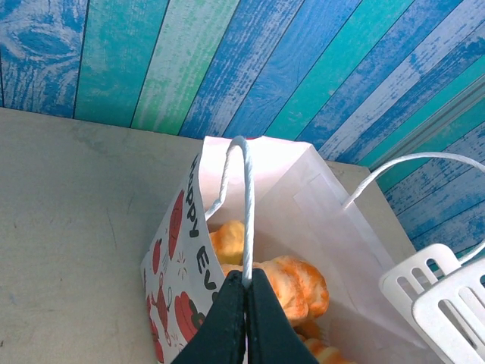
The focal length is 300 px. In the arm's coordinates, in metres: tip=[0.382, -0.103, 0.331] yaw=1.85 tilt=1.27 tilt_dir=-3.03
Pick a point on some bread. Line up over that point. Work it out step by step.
Bread: at (299, 284)
Spot straight below the gripper: below the picture
Gap right in the picture ≈ 0.113 m
Gap up in the picture ≈ 0.068 m
Picture right, in the arm's axes = (cos(yaw), sin(yaw)) = (cos(1.85), sin(1.85)) = (-0.276, 0.961)
Picture up, in the arm's axes = (-sin(yaw), cos(yaw)) = (-0.961, -0.276)
Move = gap right × picture right + gap up × picture up = 0.113 × (-0.276, 0.961) + 0.068 × (-0.961, -0.276) = (-0.097, 0.090) m
Goal = tip + move = (0.382, -0.103) + (-0.097, 0.090) = (0.285, -0.013) m
Length of the move = √((-0.097)² + 0.090²) = 0.132 m
Already lined up (within 0.02 m)? 0.132 ≥ 0.02, so no
